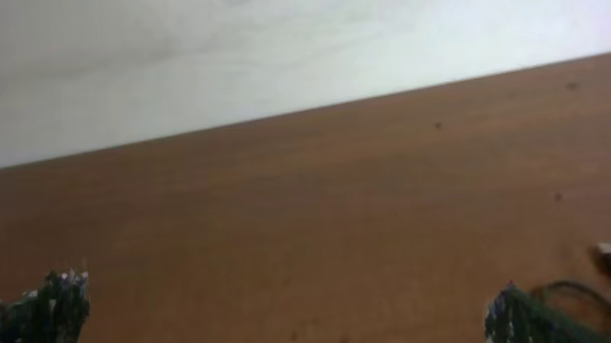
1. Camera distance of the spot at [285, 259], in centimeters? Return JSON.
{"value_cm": 39.7}
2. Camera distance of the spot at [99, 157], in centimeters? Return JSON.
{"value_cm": 62.4}
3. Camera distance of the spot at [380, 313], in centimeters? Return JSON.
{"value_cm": 33.5}
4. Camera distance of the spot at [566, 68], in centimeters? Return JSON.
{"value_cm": 60.8}
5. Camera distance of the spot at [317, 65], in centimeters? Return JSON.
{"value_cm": 60.5}
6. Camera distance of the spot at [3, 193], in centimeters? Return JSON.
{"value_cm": 58.3}
